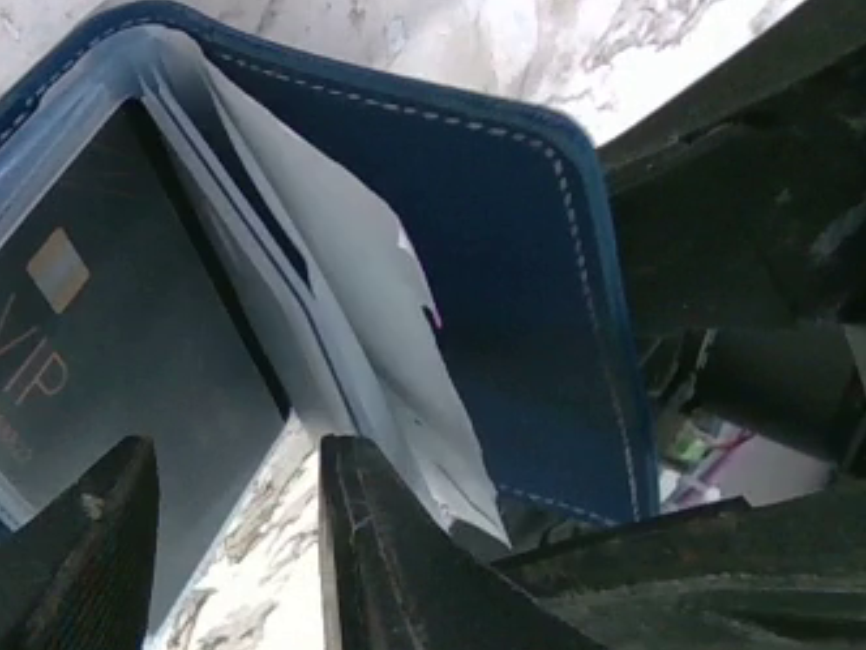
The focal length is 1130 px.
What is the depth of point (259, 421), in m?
0.233
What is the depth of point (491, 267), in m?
0.166
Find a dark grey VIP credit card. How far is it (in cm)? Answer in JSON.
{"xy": [84, 348], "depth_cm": 18.6}
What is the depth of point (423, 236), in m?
0.169
